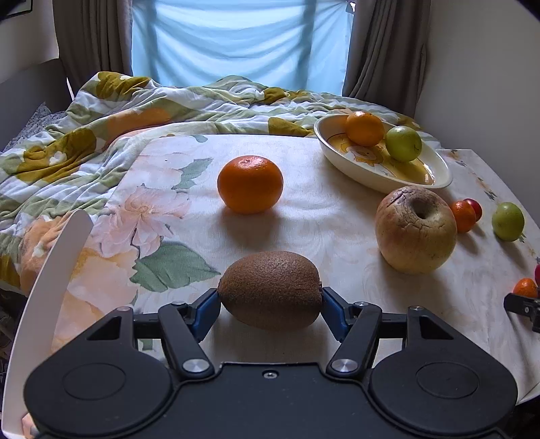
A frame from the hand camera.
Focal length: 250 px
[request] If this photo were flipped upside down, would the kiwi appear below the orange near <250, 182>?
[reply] no
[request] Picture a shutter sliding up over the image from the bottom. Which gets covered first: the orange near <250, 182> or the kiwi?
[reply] the kiwi
